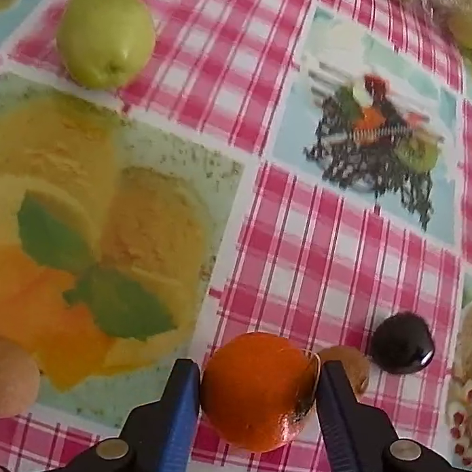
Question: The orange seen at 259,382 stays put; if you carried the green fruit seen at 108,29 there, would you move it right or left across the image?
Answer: right

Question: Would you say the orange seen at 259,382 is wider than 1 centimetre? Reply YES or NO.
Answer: YES

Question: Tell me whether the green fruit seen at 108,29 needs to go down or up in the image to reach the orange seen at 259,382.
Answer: down

